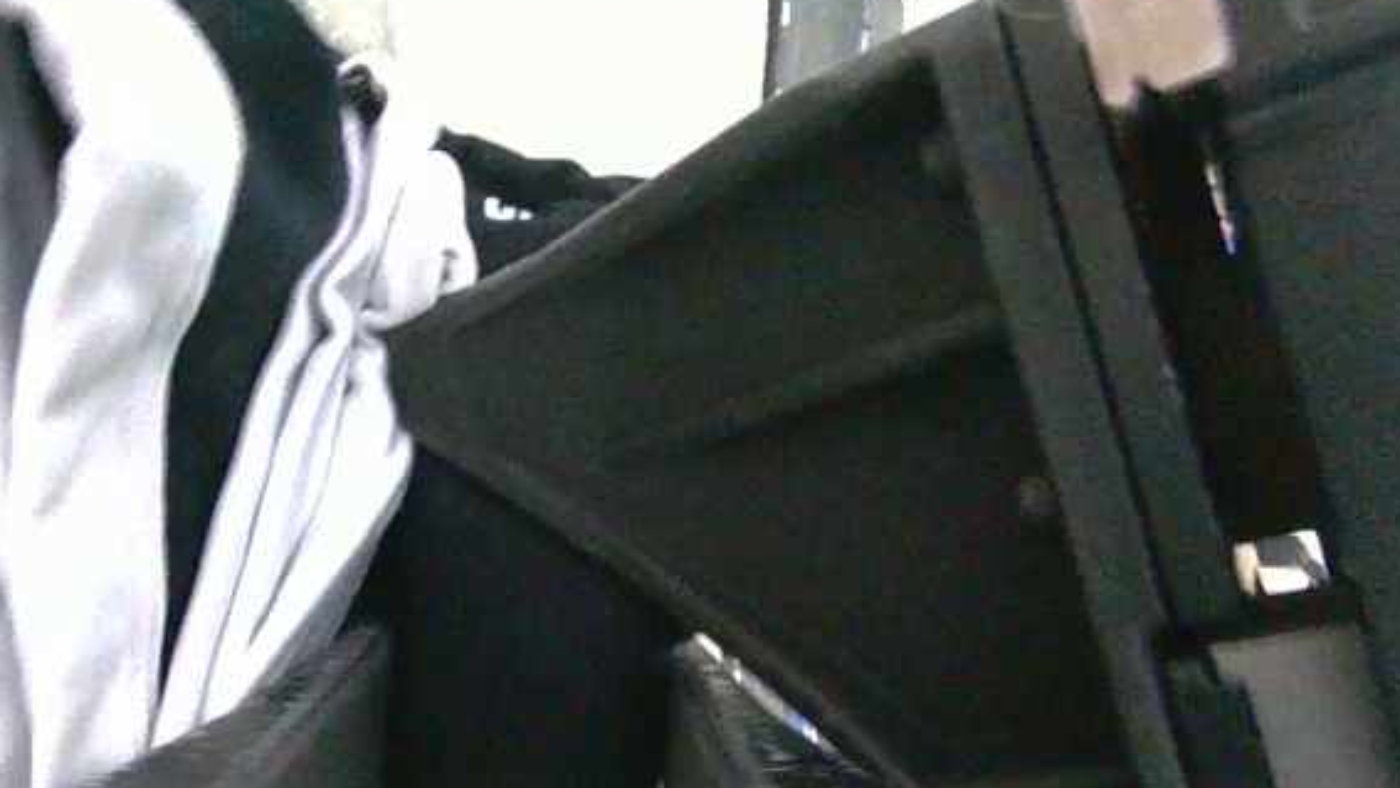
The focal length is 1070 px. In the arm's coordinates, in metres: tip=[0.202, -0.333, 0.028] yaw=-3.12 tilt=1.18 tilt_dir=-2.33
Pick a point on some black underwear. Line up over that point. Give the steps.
Black underwear: at (509, 737)
Going straight down, the gripper lands at: (399, 626)
Offset right in the picture ~ -0.021 m, after correcting for the viewing angle (in raw pixels, the point is right of the landing spot)
Offset up in the picture ~ -0.005 m
Picture right, in the arm's axes = (cos(yaw), sin(yaw)) = (cos(-3.12), sin(-3.12)) = (-1.000, -0.022)
Picture up, in the arm's axes = (-sin(yaw), cos(yaw)) = (0.022, -1.000)
Move = offset right * picture right + offset up * picture up = -0.021 * (-1.000, -0.022) + (-0.005) * (0.022, -1.000) = (0.021, 0.005) m
Goal = tip + move = (0.202, -0.333) + (0.021, 0.005) = (0.223, -0.328) m
Length of the move = sqrt(0.021**2 + 0.005**2) = 0.022 m
Lined up before the move (within 0.02 m)? 0.022 >= 0.02, so no
